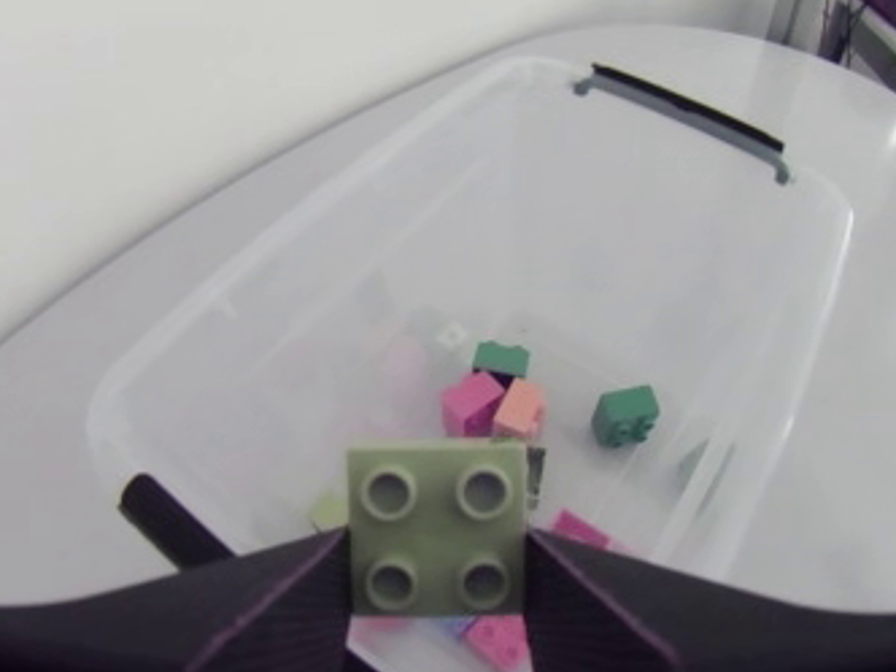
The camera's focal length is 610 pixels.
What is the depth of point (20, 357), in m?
0.412
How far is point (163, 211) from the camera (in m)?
0.488
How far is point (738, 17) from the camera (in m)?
1.073
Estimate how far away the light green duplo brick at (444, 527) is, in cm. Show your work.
Real size: about 3.1 cm
Opposite edges: (349, 527), (524, 527)
Apparent size = 524 - 349 = 175 px
Depth = focal length * real size / apparent size = 610 * 3.1 / 175 = 10.8 cm
